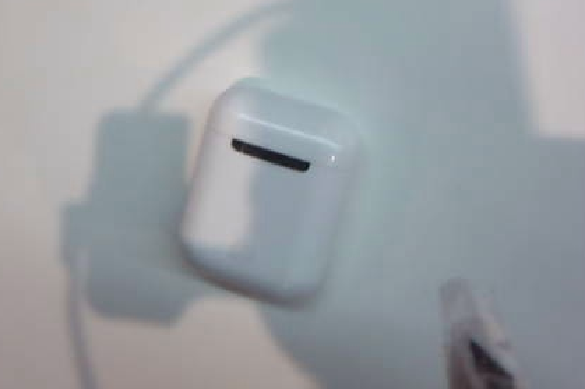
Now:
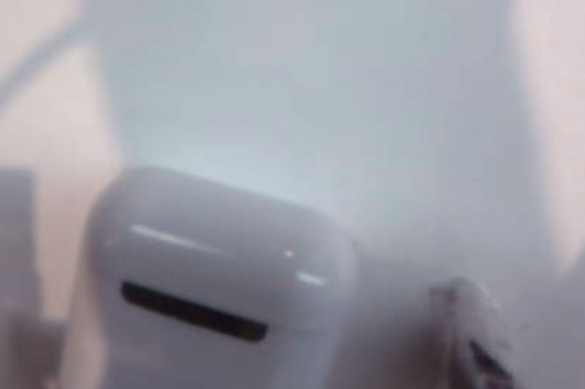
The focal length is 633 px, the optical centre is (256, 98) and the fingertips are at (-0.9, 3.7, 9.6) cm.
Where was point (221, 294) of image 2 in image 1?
[284, 147]
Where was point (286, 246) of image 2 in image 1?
[321, 124]
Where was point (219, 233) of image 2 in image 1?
[284, 117]
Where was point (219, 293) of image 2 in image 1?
[283, 146]
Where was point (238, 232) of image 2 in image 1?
[294, 117]
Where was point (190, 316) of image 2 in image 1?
[267, 160]
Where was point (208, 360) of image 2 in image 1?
[275, 184]
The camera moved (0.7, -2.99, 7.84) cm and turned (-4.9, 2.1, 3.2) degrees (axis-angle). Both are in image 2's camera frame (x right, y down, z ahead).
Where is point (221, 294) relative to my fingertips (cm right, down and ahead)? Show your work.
In image 1: (284, 147)
Lens distortion: small
With the camera's turn undone = (284, 147) rotated by (4.9, -2.1, -3.2) degrees = (262, 92)
Shift in y = 92 - 294 = -202 px
Pixels from centre = 92 - 98 = -6 px
Depth = (focal length · move down - pixels from centre · move ahead) / shift = (633 · (-2.99) - (-6) · 7.84) / (-202) = (-1892.67 - (-47.04)) / (-202) = -1845.63 / (-202) = 9.1 cm
Right of the camera = (x - centre x) · depth / focal length = (221 - 256) · 9.1 / 633 = -0.5 cm
Down from the camera = (y - centre y) · depth / focal length = (294 - 98) · 9.1 / 633 = 2.8 cm
From the fingertips = (right, down, depth) - fingertips = (-0.5, 2.8, 9.1) - (-0.9, 3.7, 9.6) = (0.4, -0.9, -0.5) cm
Would the fingertips close on that exact spot? maybe
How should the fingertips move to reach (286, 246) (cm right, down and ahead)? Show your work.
In image 1: (321, 124)
Lens distortion: small
With the camera's turn undone = (321, 124) rotated by (4.9, -2.1, -3.2) degrees = (297, 67)
Shift in y = 67 - 246 = -179 px
Pixels from centre = 67 - 98 = -31 px
Depth = (focal length · move down - pixels from centre · move ahead) / shift = (633 · (-2.99) - (-31) · 7.84) / (-179) = (-1892.67 - (-243.04)) / (-179) = -1649.63 / (-179) = 9.2 cm
Right of the camera = (x - centre x) · depth / focal length = (286 - 256) · 9.2 / 633 = 0.4 cm
Down from the camera = (y - centre y) · depth / focal length = (246 - 98) · 9.2 / 633 = 2.2 cm
From the fingertips = (right, down, depth) - fingertips = (0.4, 2.2, 9.2) - (-0.9, 3.7, 9.6) = (1.3, -1.5, -0.4) cm
Would the fingertips close on that exact spot? maybe
